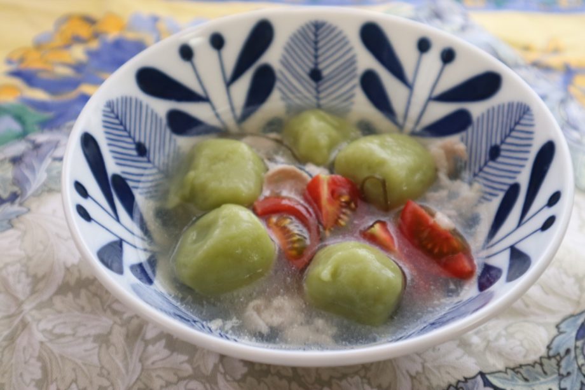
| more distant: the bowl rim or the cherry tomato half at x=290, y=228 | The cherry tomato half. |
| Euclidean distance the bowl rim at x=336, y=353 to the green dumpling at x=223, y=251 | 2 inches. |
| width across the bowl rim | 5 inches. |
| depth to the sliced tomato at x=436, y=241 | 12 inches. |
